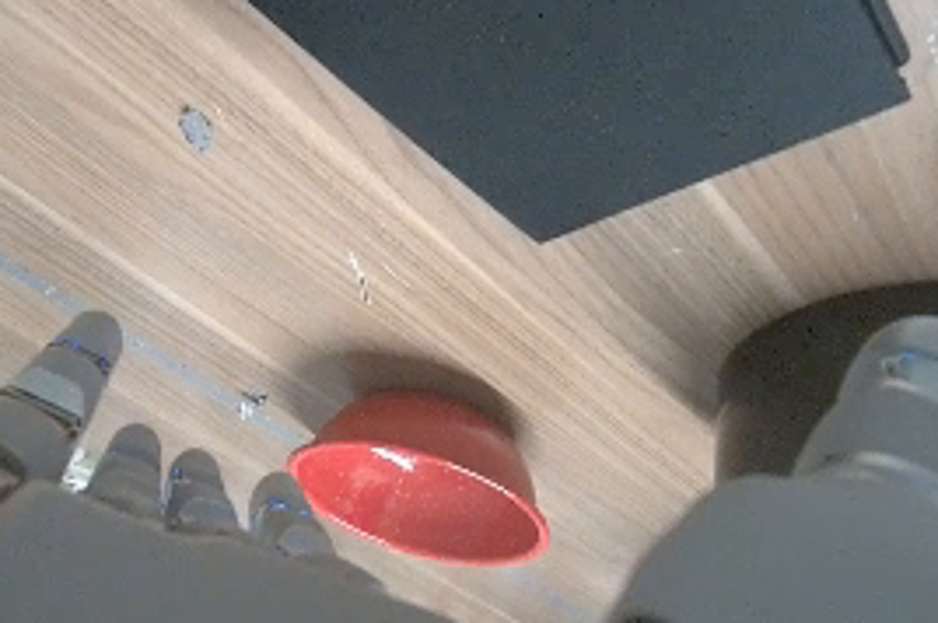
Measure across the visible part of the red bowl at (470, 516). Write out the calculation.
True size ≈ 14.9 cm
Edges: (323, 428), (547, 529)
Apparent size = √((547 - 323)² + (529 - 428)²) = 246 px
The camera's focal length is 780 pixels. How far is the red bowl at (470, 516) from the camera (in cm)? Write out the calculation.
Distance from the camera = focal length · true size / apparent size = 780 · 14.9 / 246 = 47.2 cm
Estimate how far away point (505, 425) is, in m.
0.485
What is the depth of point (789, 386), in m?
0.324
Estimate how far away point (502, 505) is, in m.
0.494
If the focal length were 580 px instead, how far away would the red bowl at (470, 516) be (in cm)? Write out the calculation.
Distance from the camera = focal length · true size / apparent size = 580 · 14.9 / 246 = 35.1 cm
